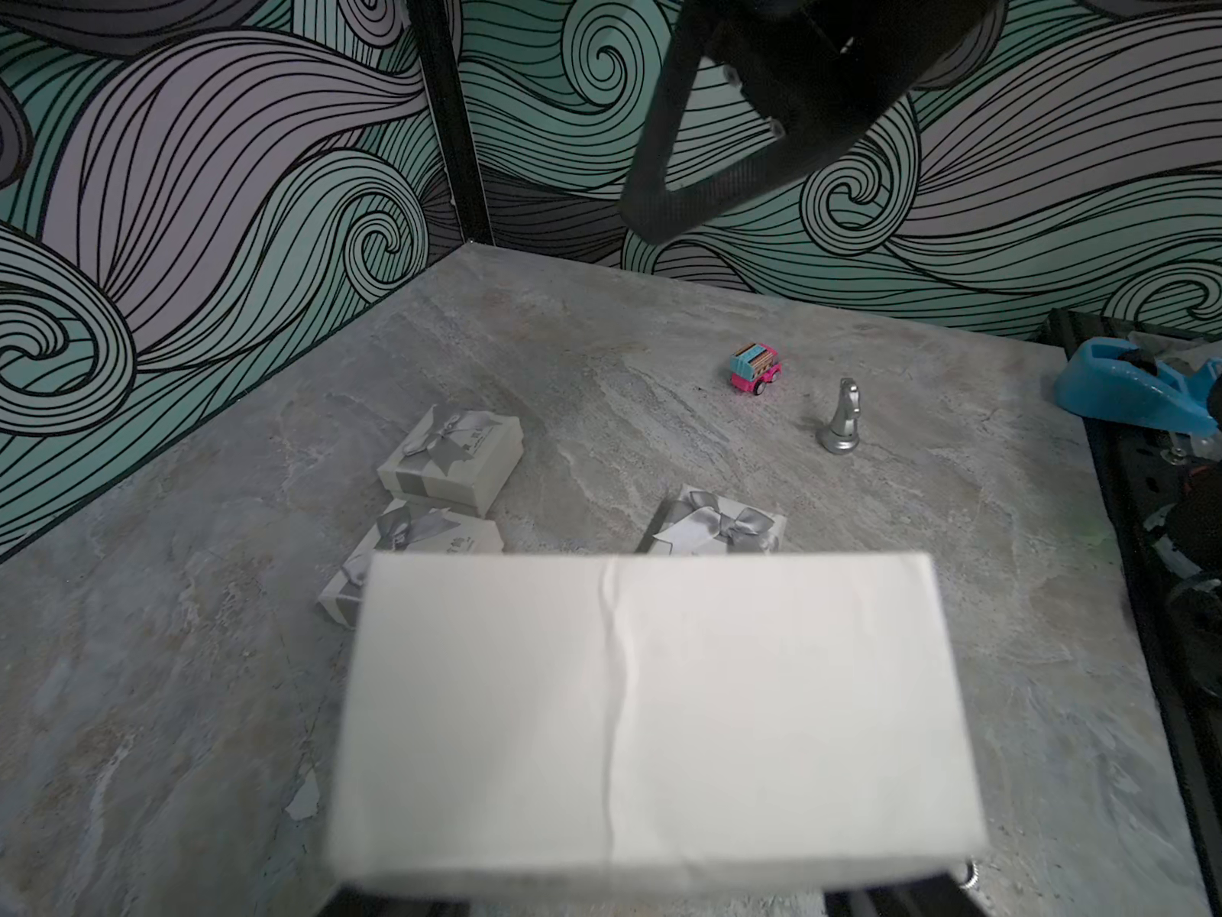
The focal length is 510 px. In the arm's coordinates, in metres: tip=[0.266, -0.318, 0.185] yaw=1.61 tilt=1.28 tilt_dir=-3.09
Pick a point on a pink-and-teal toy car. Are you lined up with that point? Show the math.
Pink-and-teal toy car: at (756, 369)
Where the gripper would land, going straight down: (648, 758)
Error right in the image ≈ 0.090 m
Error up in the image ≈ 0.345 m
Image right, in the arm's axes = (cos(yaw), sin(yaw)) = (cos(1.61), sin(1.61)) = (-0.039, 0.999)
Image up, in the arm's axes = (-sin(yaw), cos(yaw)) = (-0.999, -0.039)
Move = error right × image right + error up × image up = 0.090 × (-0.039, 0.999) + 0.345 × (-0.999, -0.039) = (-0.348, 0.076) m
Target = tip + move = (0.266, -0.318) + (-0.348, 0.076) = (-0.082, -0.242) m
Length of the move = √((-0.348)² + 0.076²) = 0.356 m
Lined up (within 0.02 m)? 0.356 ≥ 0.02, so no
